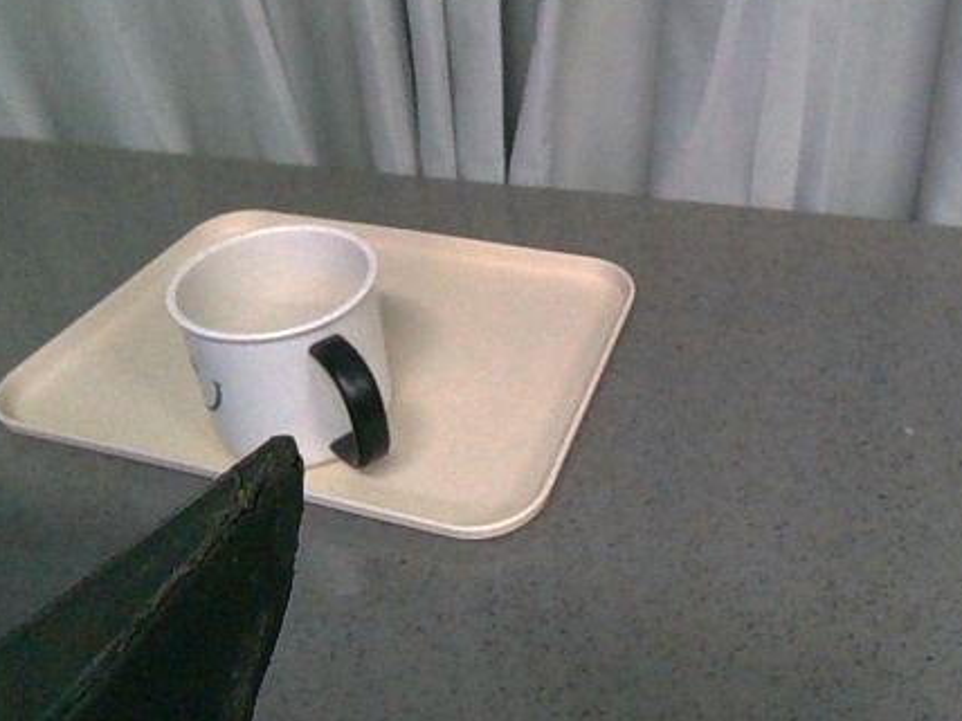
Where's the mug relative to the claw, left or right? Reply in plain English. Going by the photo, left.
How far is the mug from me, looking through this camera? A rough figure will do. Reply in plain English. 47cm from the camera.
